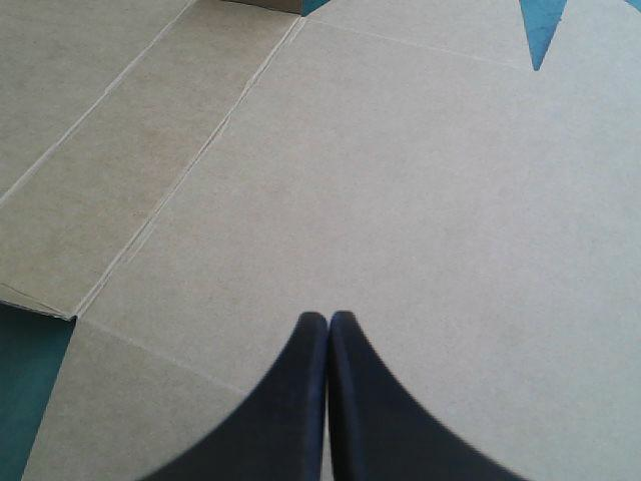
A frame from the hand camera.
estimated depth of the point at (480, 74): 0.356 meters
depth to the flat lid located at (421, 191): 0.301 meters
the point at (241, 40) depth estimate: 0.384 meters
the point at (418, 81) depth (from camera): 0.355 meters
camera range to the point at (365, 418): 0.075 meters
